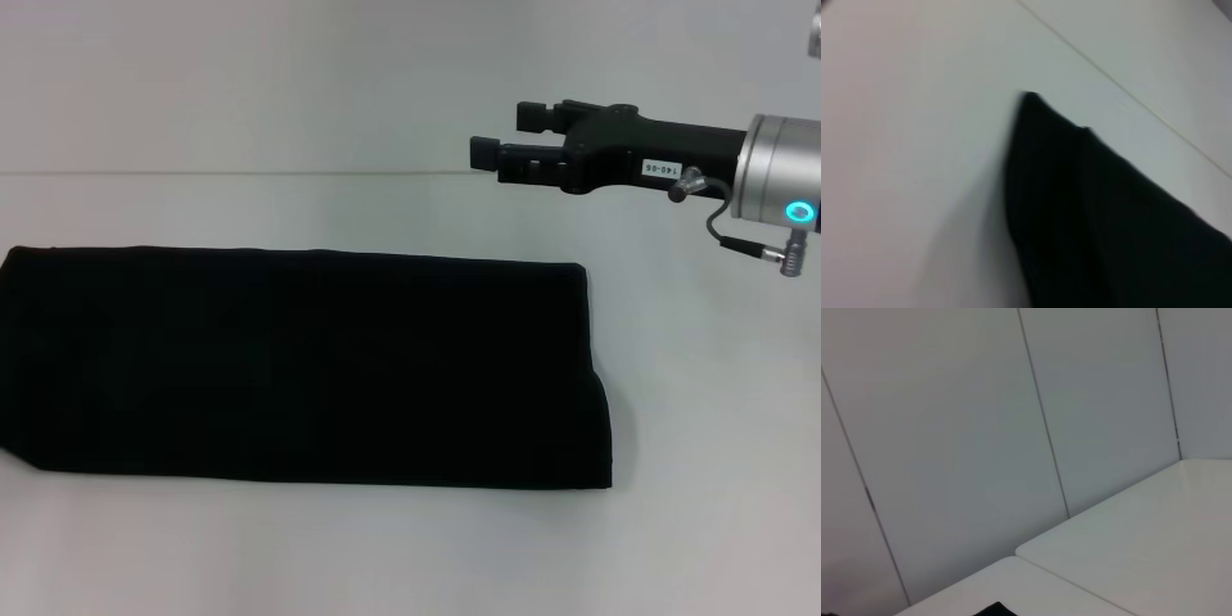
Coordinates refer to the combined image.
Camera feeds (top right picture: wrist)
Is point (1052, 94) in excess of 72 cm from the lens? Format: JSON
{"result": false}
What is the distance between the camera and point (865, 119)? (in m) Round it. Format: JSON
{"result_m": 0.22}
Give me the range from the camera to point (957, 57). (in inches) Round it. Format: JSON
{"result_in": 11}
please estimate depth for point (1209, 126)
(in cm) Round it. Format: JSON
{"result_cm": 52}
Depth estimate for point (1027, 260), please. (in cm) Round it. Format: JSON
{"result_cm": 24}
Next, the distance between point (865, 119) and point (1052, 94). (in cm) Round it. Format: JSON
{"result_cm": 17}
